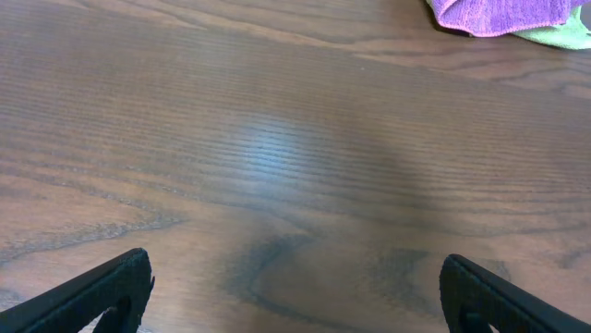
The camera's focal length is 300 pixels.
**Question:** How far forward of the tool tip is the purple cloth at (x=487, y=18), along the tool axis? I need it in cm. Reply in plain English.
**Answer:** Approx. 27.4 centimeters.

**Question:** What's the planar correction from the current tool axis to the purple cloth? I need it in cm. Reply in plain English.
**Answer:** Slide 20.0 centimeters right and 8.2 centimeters up.

